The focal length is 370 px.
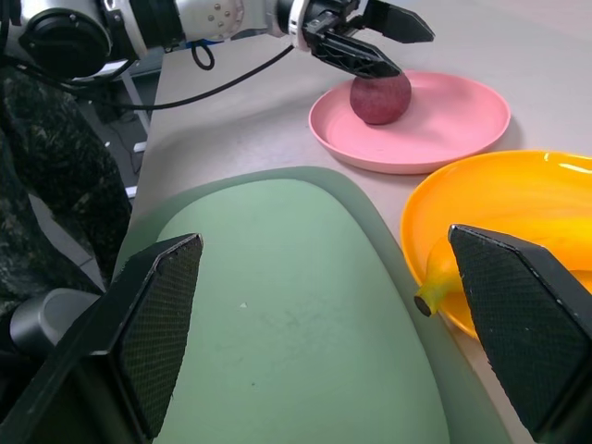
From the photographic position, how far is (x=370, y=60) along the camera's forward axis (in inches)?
12.53

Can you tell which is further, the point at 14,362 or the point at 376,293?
the point at 14,362

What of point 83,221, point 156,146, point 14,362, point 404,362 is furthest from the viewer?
point 83,221

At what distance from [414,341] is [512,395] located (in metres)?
0.139

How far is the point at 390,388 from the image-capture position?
0.192 metres

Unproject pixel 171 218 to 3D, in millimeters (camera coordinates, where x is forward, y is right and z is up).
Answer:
(322, -106, 2)

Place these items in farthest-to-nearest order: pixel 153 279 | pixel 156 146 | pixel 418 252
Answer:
pixel 156 146 > pixel 418 252 > pixel 153 279

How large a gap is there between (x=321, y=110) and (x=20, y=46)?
0.916 feet

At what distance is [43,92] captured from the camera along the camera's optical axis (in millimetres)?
614

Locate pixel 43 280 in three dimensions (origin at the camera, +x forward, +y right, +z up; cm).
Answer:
(60.6, -41.8, -10.0)

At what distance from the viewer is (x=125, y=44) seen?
0.337 m

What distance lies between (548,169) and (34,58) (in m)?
0.433

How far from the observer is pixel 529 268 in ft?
0.229

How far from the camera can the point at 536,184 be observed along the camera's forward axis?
28.3 centimetres

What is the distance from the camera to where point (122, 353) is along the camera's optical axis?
0.058 meters

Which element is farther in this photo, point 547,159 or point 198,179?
point 198,179

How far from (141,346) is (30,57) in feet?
1.153

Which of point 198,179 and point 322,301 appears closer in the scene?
point 322,301

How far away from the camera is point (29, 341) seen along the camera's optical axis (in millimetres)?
356

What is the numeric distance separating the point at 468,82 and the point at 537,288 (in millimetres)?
388

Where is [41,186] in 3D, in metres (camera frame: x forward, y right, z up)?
(0.697, -0.483, 0.067)

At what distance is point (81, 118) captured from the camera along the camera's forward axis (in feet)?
2.339

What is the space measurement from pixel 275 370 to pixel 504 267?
6.39 inches
